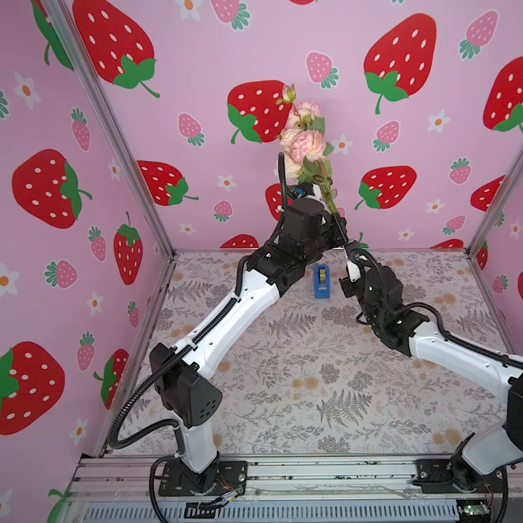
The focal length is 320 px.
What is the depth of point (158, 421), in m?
0.492
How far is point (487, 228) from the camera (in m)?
1.161
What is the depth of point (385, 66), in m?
0.803
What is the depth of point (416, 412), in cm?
85.1
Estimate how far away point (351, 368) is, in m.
0.930
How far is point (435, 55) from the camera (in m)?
0.781
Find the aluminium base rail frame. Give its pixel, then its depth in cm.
(99, 490), 73.8 cm
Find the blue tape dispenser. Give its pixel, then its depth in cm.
(322, 273), 108.5 cm
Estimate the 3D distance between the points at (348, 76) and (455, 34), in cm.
25.7
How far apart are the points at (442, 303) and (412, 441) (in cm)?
47.1
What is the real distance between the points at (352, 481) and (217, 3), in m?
1.139
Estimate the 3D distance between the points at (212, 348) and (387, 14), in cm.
81.4
